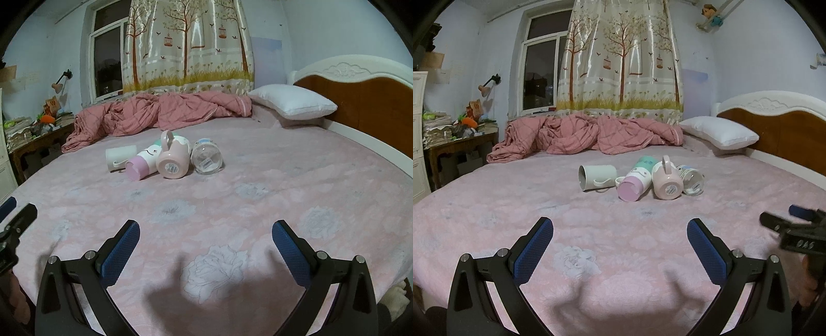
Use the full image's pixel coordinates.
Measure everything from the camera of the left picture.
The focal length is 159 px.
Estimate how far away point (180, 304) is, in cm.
12.4
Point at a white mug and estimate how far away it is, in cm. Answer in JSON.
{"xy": [119, 157], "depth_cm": 46.3}
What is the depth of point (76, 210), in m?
0.278
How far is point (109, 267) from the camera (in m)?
0.059
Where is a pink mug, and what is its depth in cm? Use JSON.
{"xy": [172, 159], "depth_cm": 37.1}
